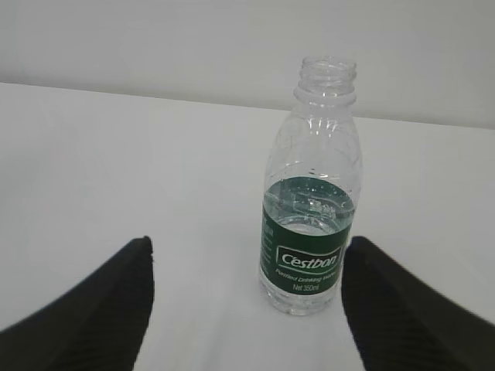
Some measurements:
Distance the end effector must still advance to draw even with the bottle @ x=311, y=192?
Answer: 0.086 metres.
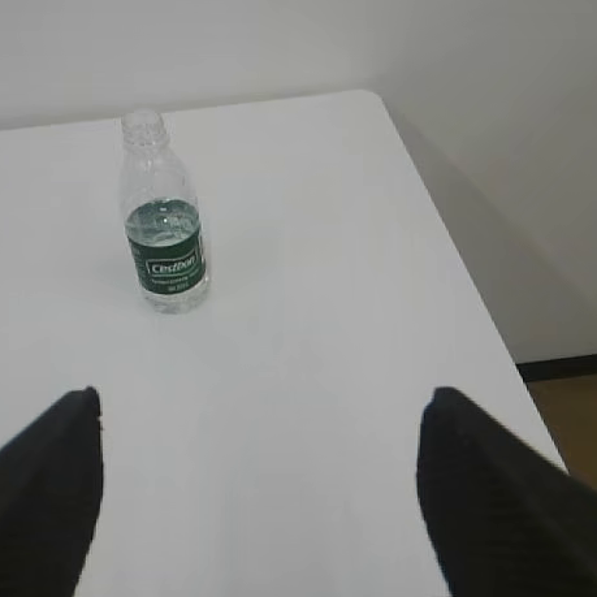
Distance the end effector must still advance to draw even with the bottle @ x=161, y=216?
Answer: 0.344 metres.
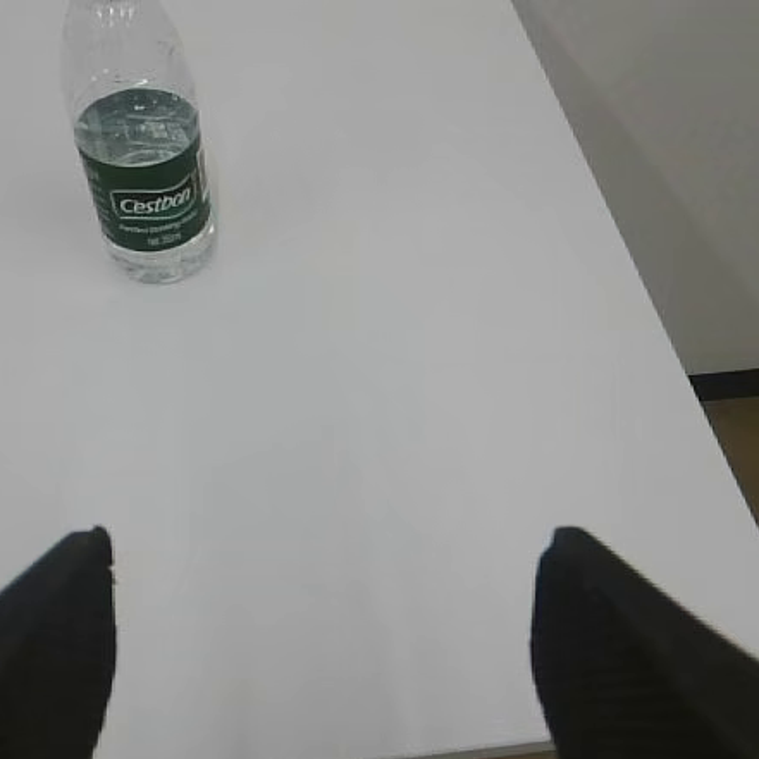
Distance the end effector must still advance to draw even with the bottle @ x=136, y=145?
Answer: 0.285 metres.
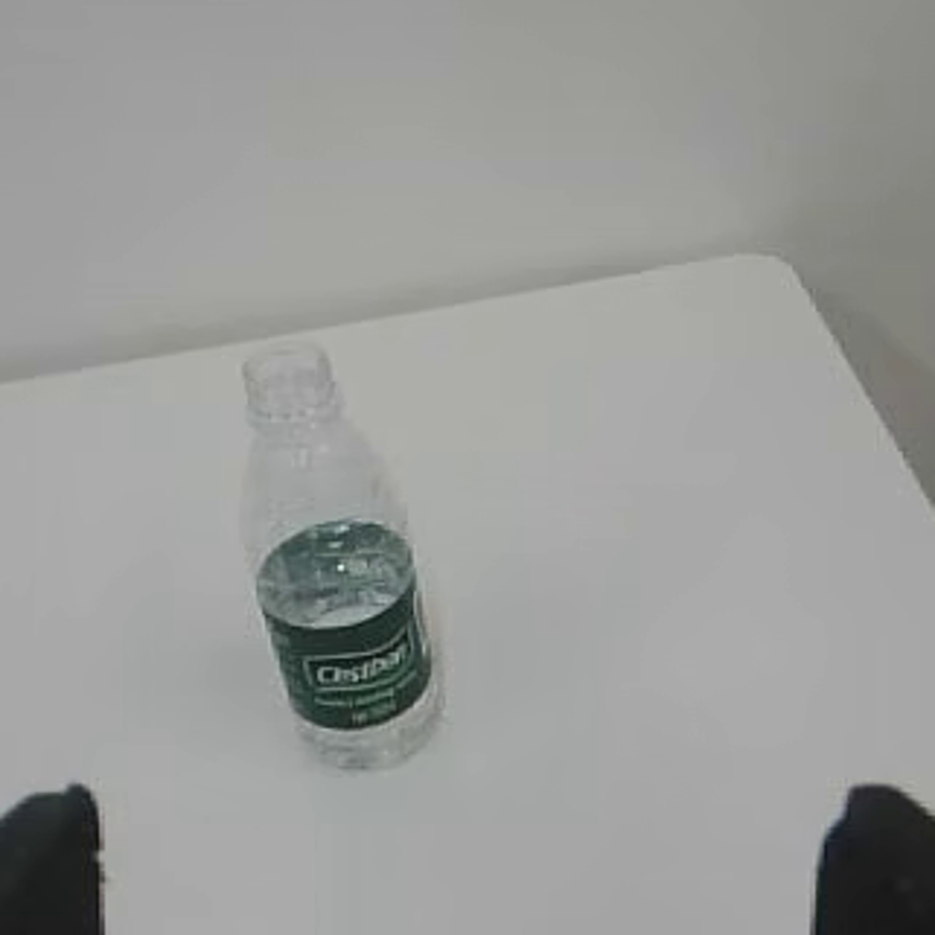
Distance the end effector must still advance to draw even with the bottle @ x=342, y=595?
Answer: 0.340 metres.
